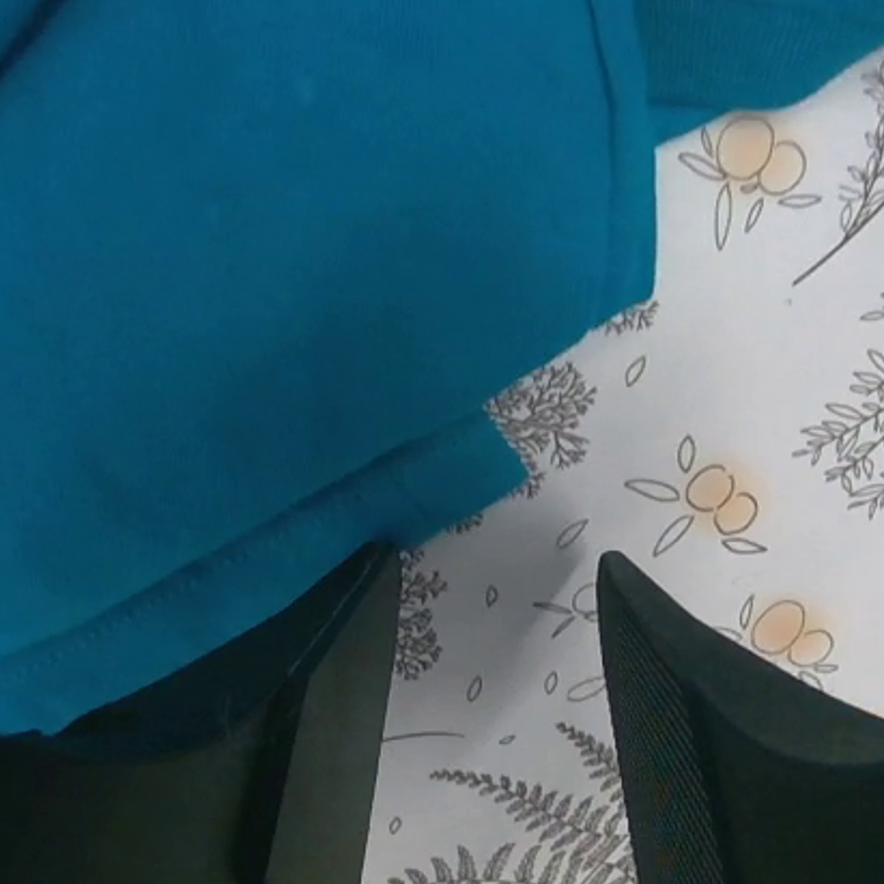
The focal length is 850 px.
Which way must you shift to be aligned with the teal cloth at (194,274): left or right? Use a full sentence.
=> Aligning the TCP with the teal cloth at (194,274) requires a shift to the left.
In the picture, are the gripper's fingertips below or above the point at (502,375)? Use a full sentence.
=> In the picture, the gripper's fingertips are below the point at (502,375).
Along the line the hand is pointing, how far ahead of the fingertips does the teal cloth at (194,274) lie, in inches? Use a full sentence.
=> Along the tool axis, the teal cloth at (194,274) sits beyond the tool tip by 0.5in.
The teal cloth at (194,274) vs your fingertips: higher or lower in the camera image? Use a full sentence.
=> The teal cloth at (194,274) is higher in the camera image.
